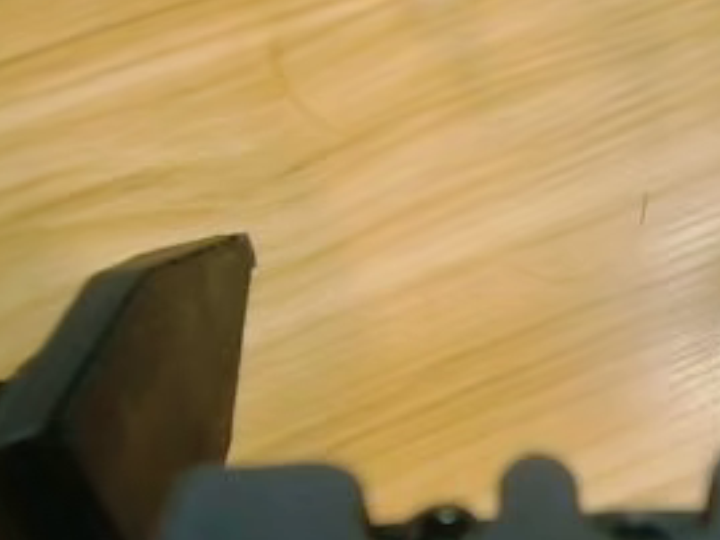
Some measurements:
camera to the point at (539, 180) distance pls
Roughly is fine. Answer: 26 centimeters
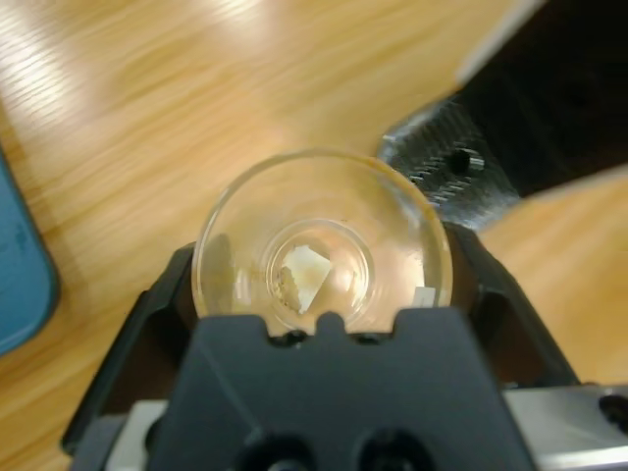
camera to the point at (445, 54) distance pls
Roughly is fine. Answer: 21 centimeters
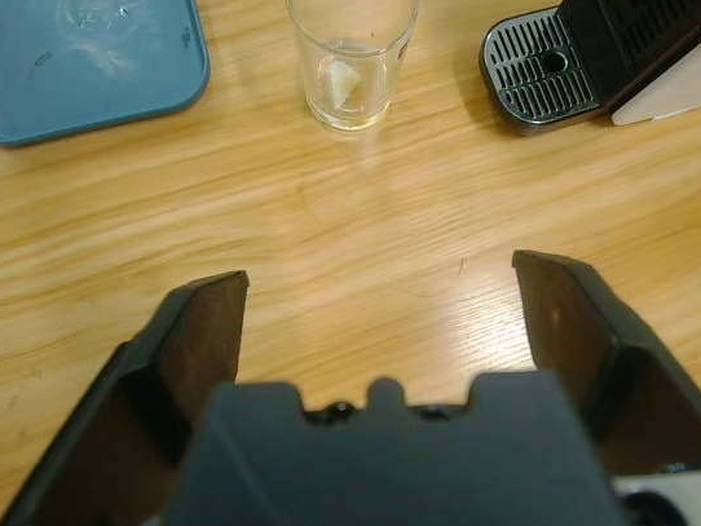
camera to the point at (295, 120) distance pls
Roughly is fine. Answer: 30 centimeters
